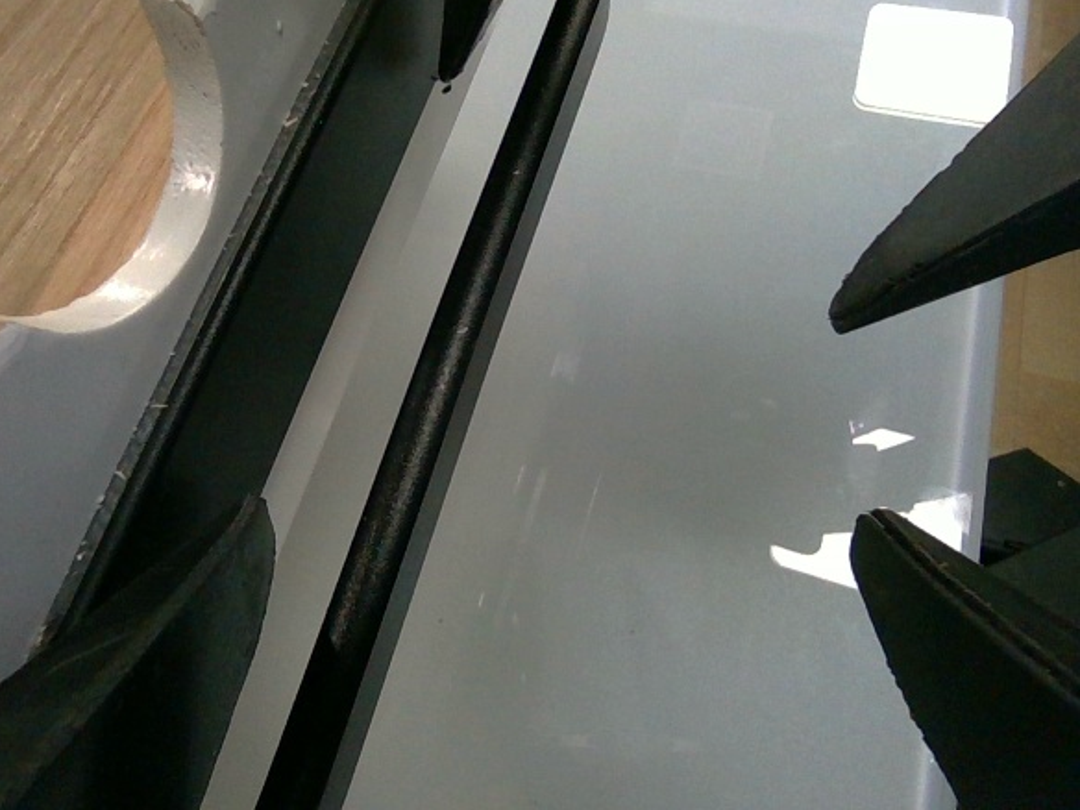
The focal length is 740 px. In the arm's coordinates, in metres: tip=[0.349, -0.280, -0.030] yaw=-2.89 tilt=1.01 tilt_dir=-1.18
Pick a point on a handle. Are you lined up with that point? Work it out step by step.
Handle: pixel (450, 387)
Where the gripper would land, going straight down: (605, 657)
Gap right in the picture ≈ -0.011 m
Gap up in the picture ≈ 0.016 m
Picture right, in the arm's axes = (cos(yaw), sin(yaw)) = (cos(-2.89), sin(-2.89)) = (-0.969, -0.249)
Picture up, in the arm's axes = (-sin(yaw), cos(yaw)) = (0.249, -0.969)
Move = gap right × picture right + gap up × picture up = -0.011 × (-0.969, -0.249) + 0.016 × (0.249, -0.969) = (0.015, -0.013) m
Target = tip + move = (0.349, -0.280) + (0.015, -0.013) = (0.364, -0.293) m
Length of the move = √(0.015² + (-0.013)²) = 0.01985 m
Lined up (within 0.02 m)? 0.01985 < 0.02, so yes
